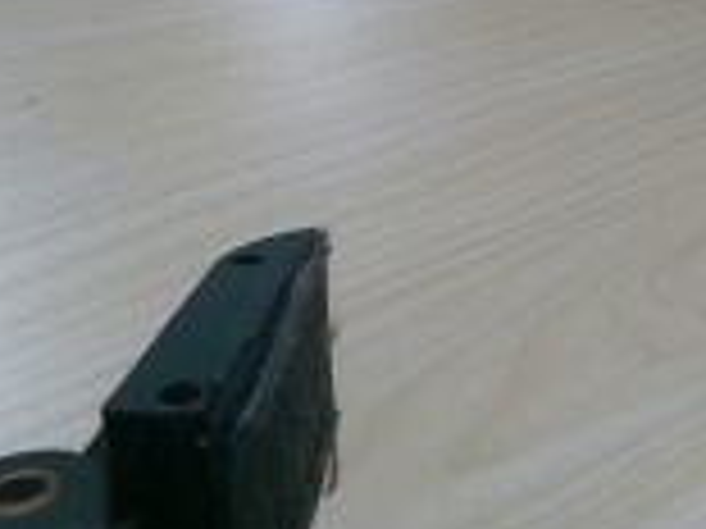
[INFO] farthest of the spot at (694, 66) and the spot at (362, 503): spot at (694, 66)
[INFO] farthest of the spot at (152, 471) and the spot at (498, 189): spot at (498, 189)
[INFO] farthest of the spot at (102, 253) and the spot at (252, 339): spot at (102, 253)
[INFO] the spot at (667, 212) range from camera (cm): 26.5
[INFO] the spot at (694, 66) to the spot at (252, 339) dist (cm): 30.3
